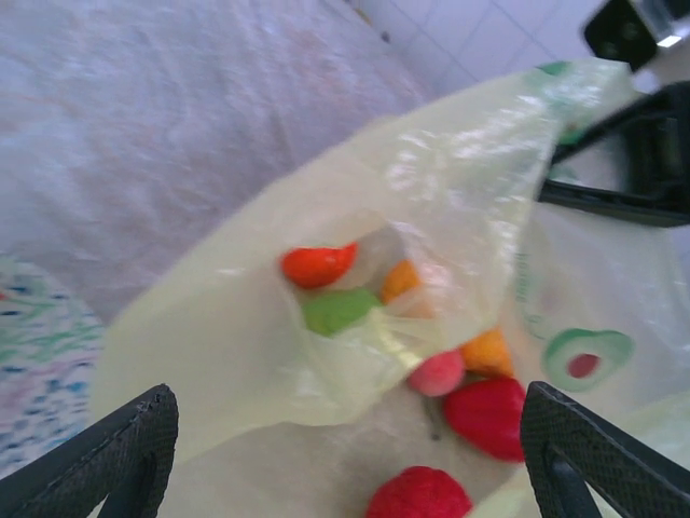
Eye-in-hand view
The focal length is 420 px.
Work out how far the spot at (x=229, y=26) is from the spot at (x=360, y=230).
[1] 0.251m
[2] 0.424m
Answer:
2
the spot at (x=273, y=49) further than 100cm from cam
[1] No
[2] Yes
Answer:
1
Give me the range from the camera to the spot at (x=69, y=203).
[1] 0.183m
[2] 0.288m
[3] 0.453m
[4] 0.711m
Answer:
2
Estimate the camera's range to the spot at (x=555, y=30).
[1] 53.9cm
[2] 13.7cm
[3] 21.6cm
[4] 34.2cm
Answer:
1
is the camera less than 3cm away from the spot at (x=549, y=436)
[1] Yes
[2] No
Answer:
2
